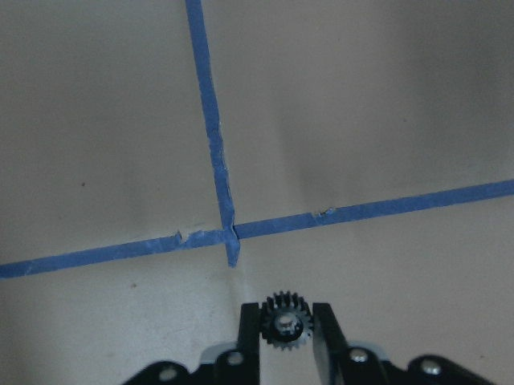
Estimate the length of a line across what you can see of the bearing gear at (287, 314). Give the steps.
Actual span ≈ 2.3 cm
Edge pixels: (287, 292), (287, 347)
Apparent span = 347 − 292 = 55 px
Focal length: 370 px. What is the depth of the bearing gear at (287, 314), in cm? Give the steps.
Depth = focal length × actual span / apparent span = 370 × 2.3 / 55 = 15.5 cm
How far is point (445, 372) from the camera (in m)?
0.102
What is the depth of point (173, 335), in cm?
25.5
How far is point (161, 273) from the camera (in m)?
0.252
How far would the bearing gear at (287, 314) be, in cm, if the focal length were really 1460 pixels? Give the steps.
Depth = focal length × actual span / apparent span = 1460 × 2.3 / 55 = 61.1 cm
